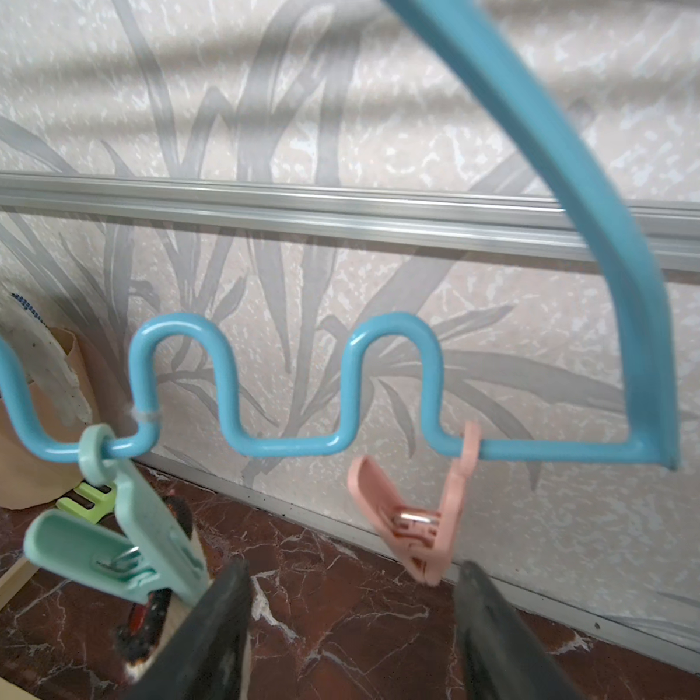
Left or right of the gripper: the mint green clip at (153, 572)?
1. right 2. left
2
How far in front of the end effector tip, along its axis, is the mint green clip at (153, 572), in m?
0.013 m
